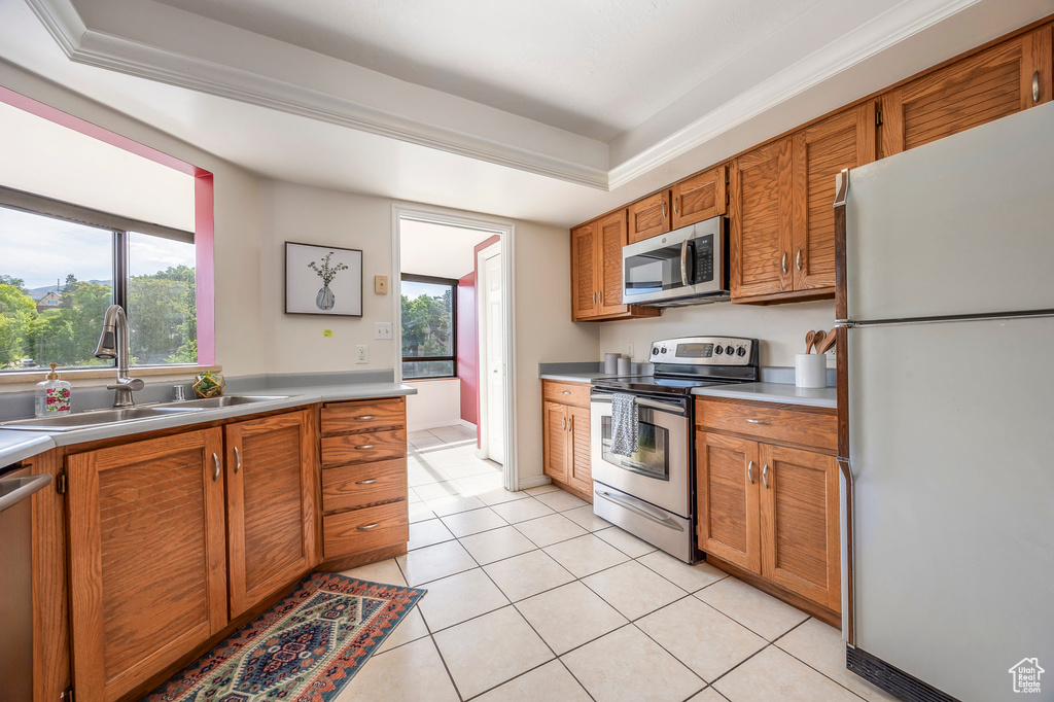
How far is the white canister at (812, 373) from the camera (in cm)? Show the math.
Opposite edges: (810, 353), (810, 388)
Real size: about 16.7 cm
Size in the image = 388 - 353 = 35 px
Focal length: about 390 px
Distance from the camera = focal length * real size / size in the image = 390 * 16.7 / 35 = 186.1 cm
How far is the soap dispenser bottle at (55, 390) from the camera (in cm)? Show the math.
Opposite edges: (52, 362), (52, 416)
Real size: about 20.2 cm
Size in the image = 416 - 362 = 54 px
Distance from the camera = focal length * real size / size in the image = 390 * 20.2 / 54 = 145.9 cm
